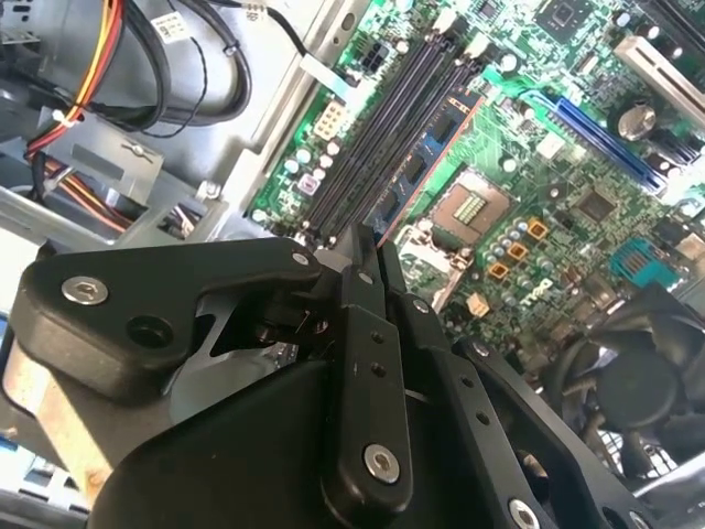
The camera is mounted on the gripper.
Check whether the distance from the camera to the spot at pixel [495, 177] exceeds 59 centimeters.
(A) No
(B) Yes
A
What depth does the camera see the spot at pixel [680, 364] at?
(A) 41 centimeters
(B) 77 centimeters
(C) 21 centimeters
(D) 147 centimeters
C
Tell me the distance from the viewpoint to the spot at pixel [697, 165].
(A) 16 centimeters
(B) 45 centimeters
(C) 9 centimeters
(D) 26 centimeters
D
I'm wondering how far the spot at pixel [495, 177] is from the spot at pixel [680, 364].
(A) 28 centimeters
(B) 14 centimeters
(C) 7 centimeters
B
What distance is the spot at pixel [682, 386] from the camera at?
(A) 41 centimeters
(B) 21 centimeters
B
